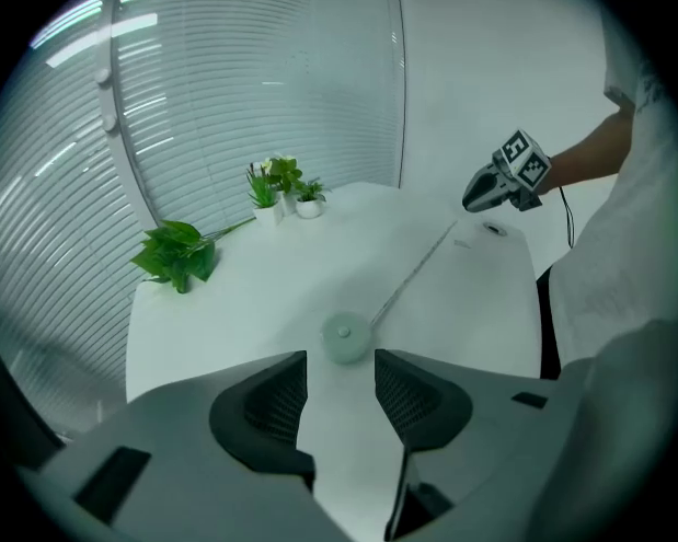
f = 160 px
What is the distance between the camera and the white worktop at (263, 300) (mm)? Answer in a sentence.
That's 207 mm.

So how far away from us is the tape at (346, 338) in this picture (mm)? Tell me briefly.
Estimated at 152 mm.

Say which is more distant from the camera: the point at (486, 225) or the point at (374, 353). Answer in a sentence.
The more distant is the point at (486, 225).

Check: the point at (237, 371) nearer than 29 mm to camera?
No

